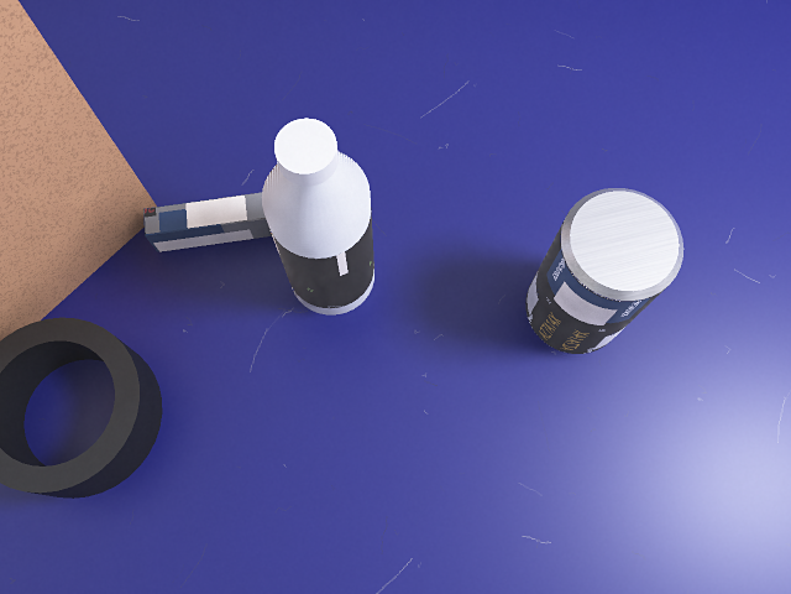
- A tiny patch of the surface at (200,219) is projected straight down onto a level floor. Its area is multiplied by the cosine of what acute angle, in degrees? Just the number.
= 1
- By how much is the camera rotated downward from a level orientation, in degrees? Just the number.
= 71
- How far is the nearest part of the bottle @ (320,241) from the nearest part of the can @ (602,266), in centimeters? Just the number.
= 10.5
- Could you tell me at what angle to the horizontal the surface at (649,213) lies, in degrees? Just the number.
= 0
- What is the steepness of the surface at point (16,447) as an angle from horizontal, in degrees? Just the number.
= 90
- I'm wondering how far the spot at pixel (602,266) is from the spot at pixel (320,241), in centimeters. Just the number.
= 15.0
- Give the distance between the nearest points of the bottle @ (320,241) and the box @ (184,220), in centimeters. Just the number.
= 1.5
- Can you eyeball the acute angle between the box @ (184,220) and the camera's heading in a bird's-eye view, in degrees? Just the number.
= 80
